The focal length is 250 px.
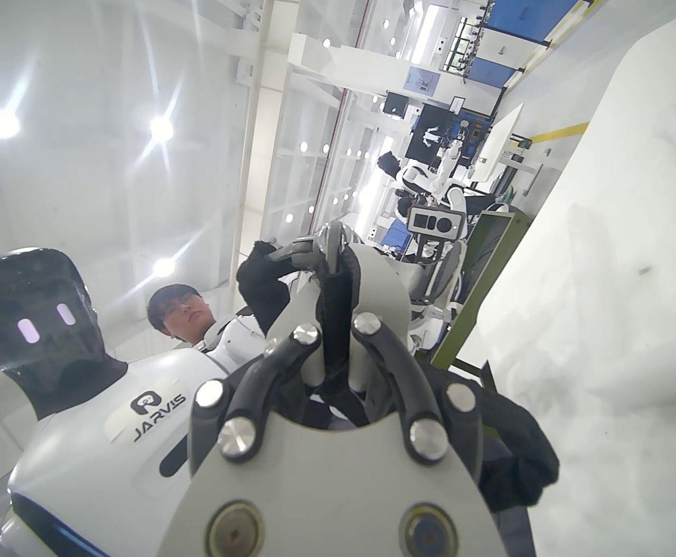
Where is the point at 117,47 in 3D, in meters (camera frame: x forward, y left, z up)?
(2.277, 2.244, 2.262)

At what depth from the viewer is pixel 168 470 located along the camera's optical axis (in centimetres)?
28.1

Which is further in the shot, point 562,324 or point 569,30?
point 569,30

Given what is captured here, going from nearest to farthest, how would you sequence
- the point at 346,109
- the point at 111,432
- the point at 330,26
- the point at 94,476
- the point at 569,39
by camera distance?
the point at 94,476 → the point at 111,432 → the point at 569,39 → the point at 330,26 → the point at 346,109

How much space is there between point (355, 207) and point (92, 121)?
473.4 centimetres

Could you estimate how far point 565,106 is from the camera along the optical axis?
7.499ft

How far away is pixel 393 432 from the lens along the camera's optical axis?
0.06 meters

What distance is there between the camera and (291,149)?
4.84 metres

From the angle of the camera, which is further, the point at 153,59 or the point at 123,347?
the point at 123,347

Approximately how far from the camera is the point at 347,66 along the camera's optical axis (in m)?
4.09

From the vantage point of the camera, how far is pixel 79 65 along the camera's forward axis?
82.50 inches

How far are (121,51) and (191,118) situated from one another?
97.7cm

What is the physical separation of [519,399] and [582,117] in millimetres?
2740

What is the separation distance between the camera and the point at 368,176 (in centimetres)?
585.9

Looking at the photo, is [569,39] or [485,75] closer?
[569,39]

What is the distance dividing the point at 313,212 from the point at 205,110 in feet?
10.61

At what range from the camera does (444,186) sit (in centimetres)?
220.3

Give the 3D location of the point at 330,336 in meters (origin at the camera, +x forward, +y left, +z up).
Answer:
(0.109, 0.003, -0.029)

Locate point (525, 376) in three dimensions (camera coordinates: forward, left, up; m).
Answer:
(0.356, -0.273, -0.156)

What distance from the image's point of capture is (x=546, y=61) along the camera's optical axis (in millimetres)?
3249

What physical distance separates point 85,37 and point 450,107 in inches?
194.02

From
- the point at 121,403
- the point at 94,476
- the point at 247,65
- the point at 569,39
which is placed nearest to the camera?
the point at 94,476

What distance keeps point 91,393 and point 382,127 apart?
6416 millimetres
